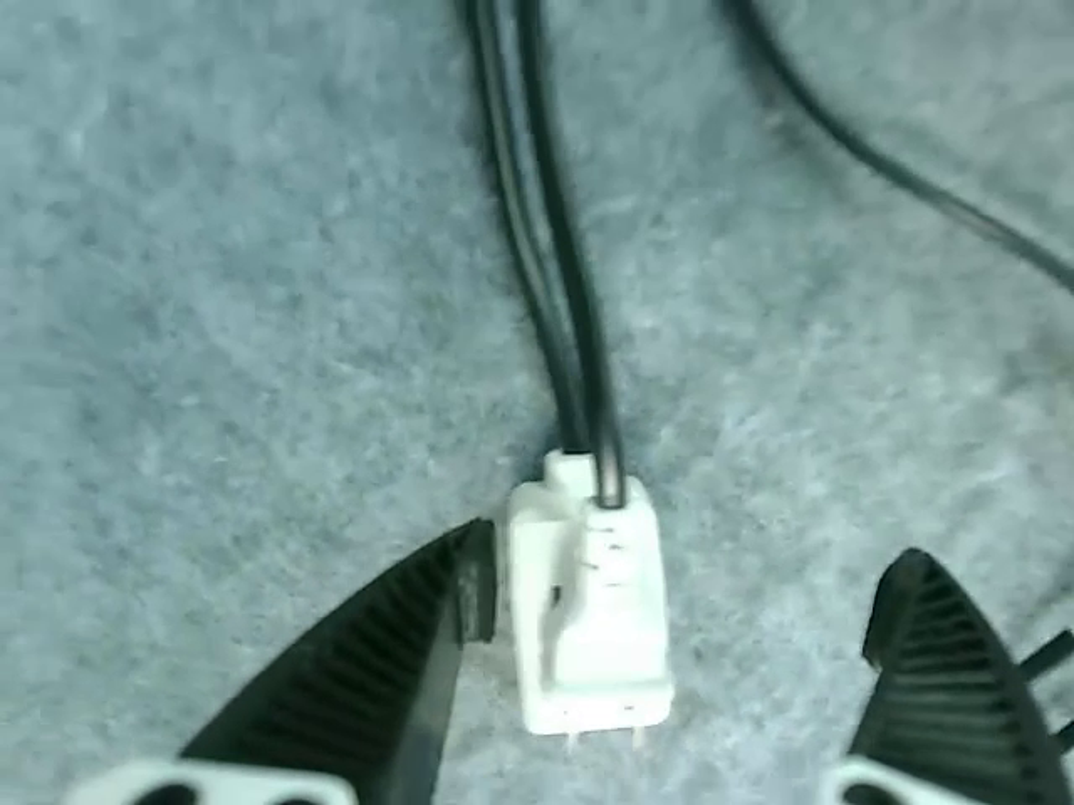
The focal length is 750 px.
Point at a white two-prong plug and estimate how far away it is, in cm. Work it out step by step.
Location: (583, 562)
Endpoints: (574, 456), (599, 730)
Apparent span = sqrt((599 - 574)**2 + (730 - 456)**2) = 275 px
Physical span ~ 5.3 cm
Distance = focal length * physical span / apparent span = 750 * 5.3 / 275 = 14.5 cm
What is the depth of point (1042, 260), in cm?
14.2
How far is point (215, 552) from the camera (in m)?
0.154
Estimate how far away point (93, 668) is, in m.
0.161
